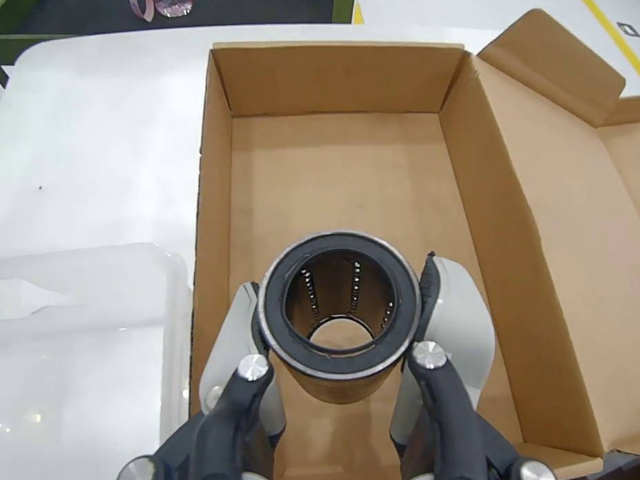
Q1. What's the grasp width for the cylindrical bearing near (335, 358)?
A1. Approximately 2.0 inches.

